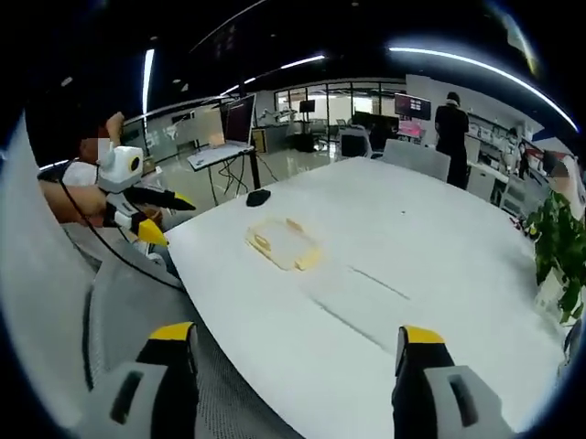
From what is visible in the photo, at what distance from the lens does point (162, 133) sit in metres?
4.344

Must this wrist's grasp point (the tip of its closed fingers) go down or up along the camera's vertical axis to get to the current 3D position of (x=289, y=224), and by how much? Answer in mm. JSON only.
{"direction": "up", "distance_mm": 76}

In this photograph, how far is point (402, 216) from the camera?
513mm

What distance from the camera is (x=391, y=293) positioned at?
30.5cm

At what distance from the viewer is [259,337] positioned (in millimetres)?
258

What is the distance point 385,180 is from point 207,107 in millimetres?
6318

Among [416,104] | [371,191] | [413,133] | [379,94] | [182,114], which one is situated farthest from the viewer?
[182,114]

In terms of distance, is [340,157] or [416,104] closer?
[416,104]

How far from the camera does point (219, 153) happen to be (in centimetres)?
79.9

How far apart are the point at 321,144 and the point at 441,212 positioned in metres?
5.001

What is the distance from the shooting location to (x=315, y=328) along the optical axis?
0.267 meters

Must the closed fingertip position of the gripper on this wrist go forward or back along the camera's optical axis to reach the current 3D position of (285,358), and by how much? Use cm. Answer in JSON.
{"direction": "forward", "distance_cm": 10.2}

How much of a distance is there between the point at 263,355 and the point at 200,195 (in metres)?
2.829

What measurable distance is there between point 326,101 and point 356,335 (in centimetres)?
596.0

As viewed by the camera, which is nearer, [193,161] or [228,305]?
[228,305]

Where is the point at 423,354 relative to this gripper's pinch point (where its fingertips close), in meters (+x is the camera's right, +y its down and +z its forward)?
(0.046, -0.001, -0.070)

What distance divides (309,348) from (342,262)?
0.191 meters

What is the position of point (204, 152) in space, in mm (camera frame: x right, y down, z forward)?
(-475, -427, 884)

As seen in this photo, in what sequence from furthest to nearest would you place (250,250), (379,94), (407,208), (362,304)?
(379,94) → (407,208) → (250,250) → (362,304)

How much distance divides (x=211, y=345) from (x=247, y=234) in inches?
11.44

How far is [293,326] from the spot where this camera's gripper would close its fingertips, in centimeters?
17.2

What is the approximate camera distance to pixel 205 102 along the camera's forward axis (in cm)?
466.9

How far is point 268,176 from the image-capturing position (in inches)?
126.91

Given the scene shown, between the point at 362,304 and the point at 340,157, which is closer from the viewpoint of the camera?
the point at 362,304

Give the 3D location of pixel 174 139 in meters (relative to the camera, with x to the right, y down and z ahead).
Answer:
(-3.708, -2.890, 4.628)

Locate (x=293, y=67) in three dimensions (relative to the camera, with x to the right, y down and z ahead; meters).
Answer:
(-0.019, -4.980, 4.212)

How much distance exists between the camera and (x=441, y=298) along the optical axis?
0.271 metres
